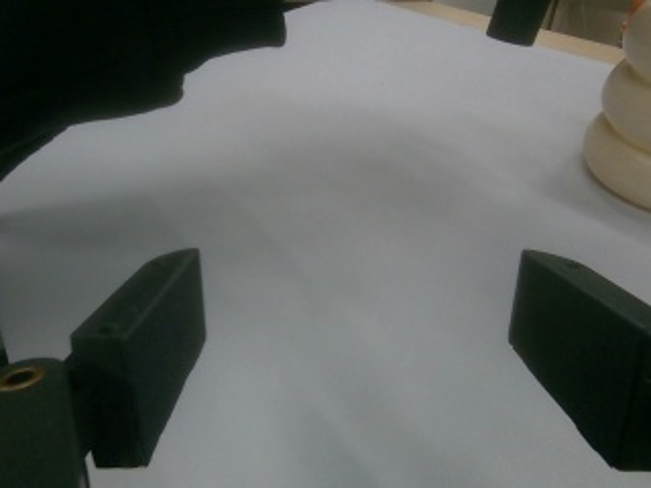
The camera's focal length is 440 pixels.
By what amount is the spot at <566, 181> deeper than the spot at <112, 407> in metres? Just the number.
0.216
